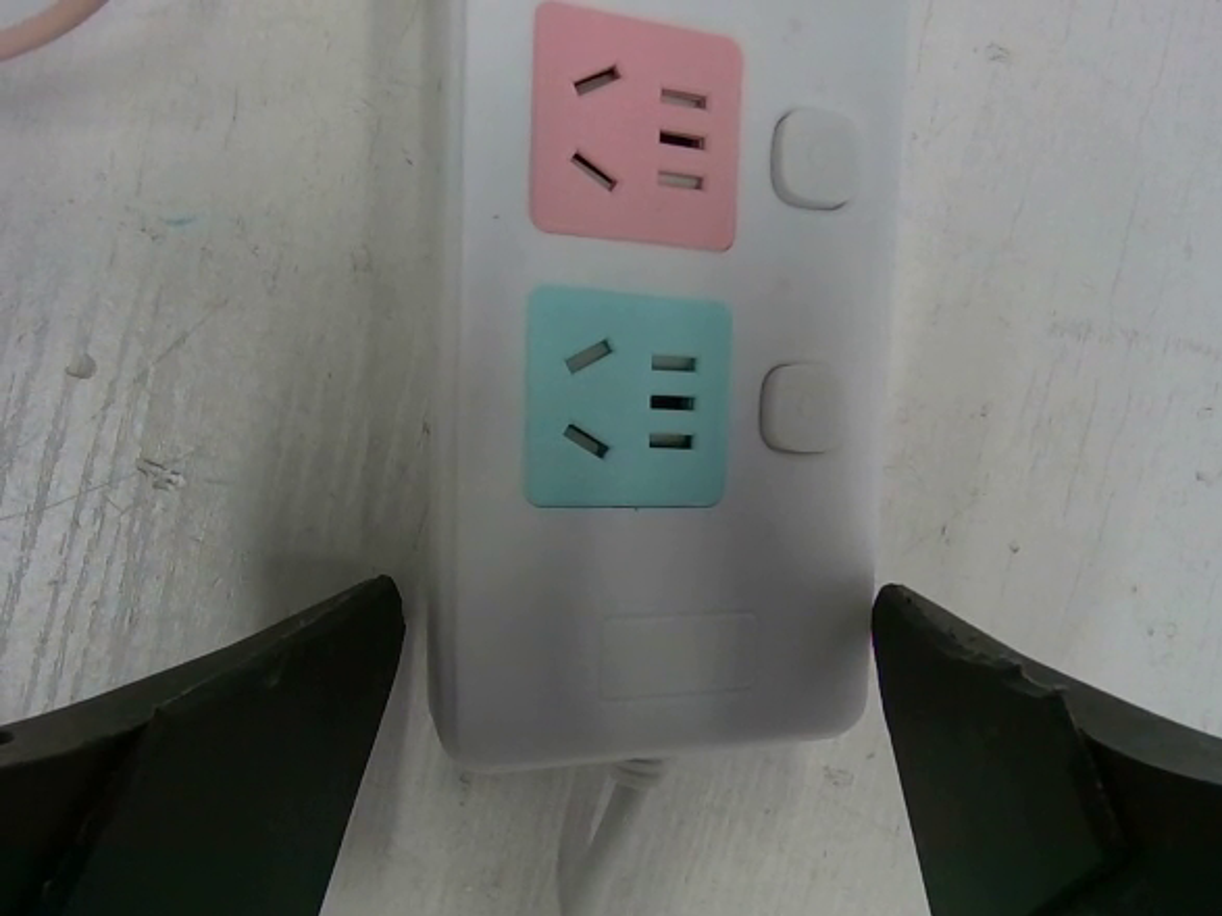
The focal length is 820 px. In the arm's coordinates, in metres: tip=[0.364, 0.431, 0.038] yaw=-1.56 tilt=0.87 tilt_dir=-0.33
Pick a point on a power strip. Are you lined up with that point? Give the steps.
Power strip: at (673, 177)
Going straight down, the gripper lands at: (632, 602)
Error right in the image ≈ 0.001 m
Error up in the image ≈ 0.070 m
Image right, in the arm's axes = (cos(yaw), sin(yaw)) = (cos(-1.56), sin(-1.56)) = (0.011, -1.000)
Image up, in the arm's axes = (-sin(yaw), cos(yaw)) = (1.000, 0.011)
Move = error right × image right + error up × image up = 0.001 × (0.011, -1.000) + 0.070 × (1.000, 0.011) = (0.070, 0.000) m
Goal = tip + move = (0.364, 0.431) + (0.070, 0.000) = (0.434, 0.431) m
Distance to move = √(0.070² + 0.000²) = 0.070 m
Lined up (within 0.02 m)? 0.070 ≥ 0.02, so no
